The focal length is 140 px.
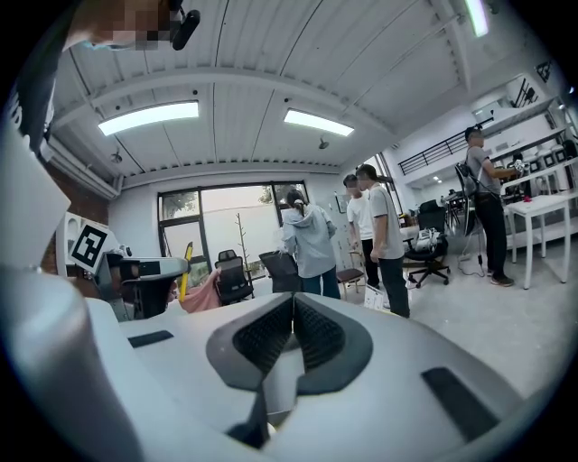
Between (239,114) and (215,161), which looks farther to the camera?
(215,161)

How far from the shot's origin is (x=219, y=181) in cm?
277.7

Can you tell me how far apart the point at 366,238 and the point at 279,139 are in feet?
7.58

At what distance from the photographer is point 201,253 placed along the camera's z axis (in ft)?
8.34

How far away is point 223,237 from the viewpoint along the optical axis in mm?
2769

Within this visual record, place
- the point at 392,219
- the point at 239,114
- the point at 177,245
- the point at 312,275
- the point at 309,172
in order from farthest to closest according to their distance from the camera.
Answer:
the point at 309,172 → the point at 177,245 → the point at 239,114 → the point at 312,275 → the point at 392,219

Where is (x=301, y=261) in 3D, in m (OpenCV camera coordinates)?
(0.085, 0.313, 1.277)

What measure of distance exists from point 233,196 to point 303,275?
8.488 ft

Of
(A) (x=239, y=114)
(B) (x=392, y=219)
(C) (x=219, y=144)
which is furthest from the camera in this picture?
(C) (x=219, y=144)

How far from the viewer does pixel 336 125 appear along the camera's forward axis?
173.1 cm

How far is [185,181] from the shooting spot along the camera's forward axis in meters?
2.38

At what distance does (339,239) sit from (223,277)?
2519 millimetres

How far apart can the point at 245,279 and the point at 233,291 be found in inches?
12.22

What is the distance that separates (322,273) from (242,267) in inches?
66.42

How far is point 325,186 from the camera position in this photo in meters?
3.83

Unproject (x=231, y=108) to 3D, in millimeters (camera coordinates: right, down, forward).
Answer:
(-827, -1637, 1417)

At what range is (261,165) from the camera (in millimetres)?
2930

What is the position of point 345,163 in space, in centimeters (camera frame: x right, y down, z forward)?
(160.5, -195.9, 375.5)

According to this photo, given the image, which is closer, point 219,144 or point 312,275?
point 312,275

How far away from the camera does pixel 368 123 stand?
1.92 m

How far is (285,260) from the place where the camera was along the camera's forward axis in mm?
1530

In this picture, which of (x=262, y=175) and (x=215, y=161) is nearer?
(x=215, y=161)

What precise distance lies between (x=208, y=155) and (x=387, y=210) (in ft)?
9.80
